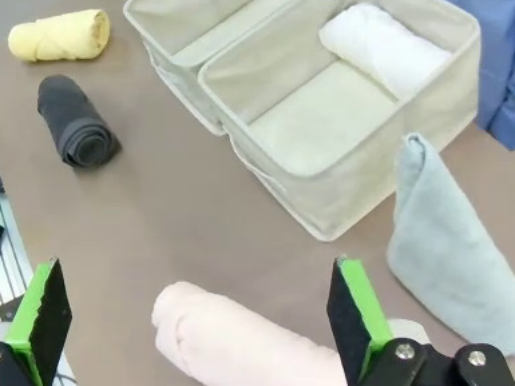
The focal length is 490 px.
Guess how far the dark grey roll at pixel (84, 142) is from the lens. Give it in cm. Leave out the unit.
69.2
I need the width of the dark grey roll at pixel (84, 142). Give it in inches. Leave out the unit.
3.0
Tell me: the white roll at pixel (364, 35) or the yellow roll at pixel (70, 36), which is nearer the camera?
white roll
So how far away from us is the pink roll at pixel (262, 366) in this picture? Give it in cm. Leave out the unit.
41.8
